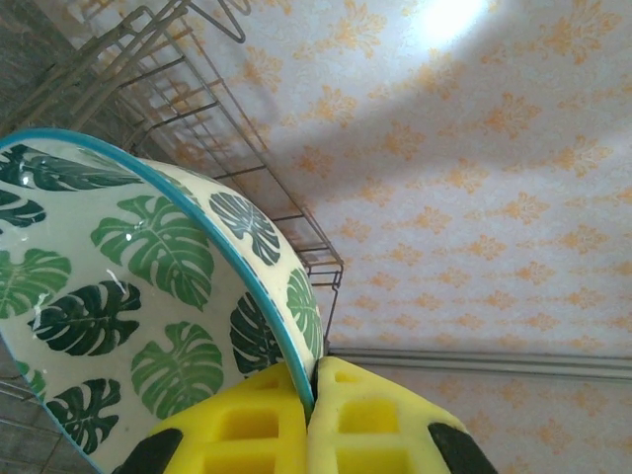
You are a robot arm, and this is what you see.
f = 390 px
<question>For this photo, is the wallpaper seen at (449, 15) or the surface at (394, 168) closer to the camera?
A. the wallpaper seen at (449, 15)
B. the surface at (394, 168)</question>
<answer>A</answer>
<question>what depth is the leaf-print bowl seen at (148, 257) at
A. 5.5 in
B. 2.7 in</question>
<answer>A</answer>
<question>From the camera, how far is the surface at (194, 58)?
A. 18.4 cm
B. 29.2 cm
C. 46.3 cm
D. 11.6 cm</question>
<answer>C</answer>
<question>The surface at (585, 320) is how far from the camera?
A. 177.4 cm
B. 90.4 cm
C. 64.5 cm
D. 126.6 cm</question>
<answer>C</answer>
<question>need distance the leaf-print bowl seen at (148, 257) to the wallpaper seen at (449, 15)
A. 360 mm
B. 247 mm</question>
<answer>A</answer>
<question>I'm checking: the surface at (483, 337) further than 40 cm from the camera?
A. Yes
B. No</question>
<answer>A</answer>
